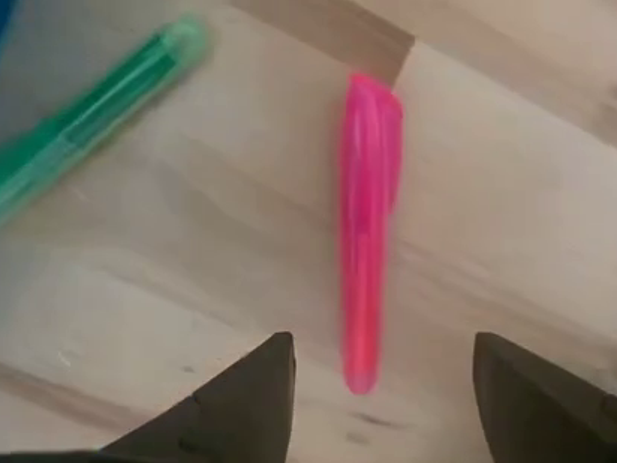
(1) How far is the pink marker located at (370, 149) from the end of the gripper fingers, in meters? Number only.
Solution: 0.050
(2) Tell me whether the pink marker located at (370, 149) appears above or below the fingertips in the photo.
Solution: above
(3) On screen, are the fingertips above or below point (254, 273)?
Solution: below
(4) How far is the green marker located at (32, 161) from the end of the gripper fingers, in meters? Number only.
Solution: 0.102
